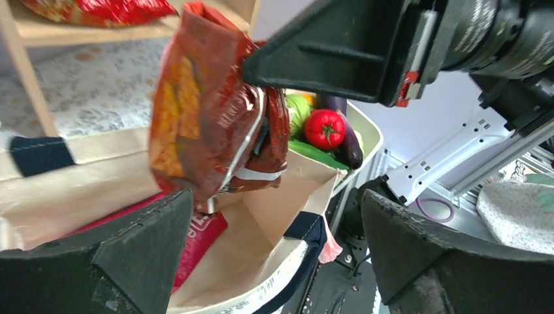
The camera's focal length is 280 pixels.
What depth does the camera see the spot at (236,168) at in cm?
18.6 cm.

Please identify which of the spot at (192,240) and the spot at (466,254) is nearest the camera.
The spot at (466,254).

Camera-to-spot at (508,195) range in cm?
75.2 cm.

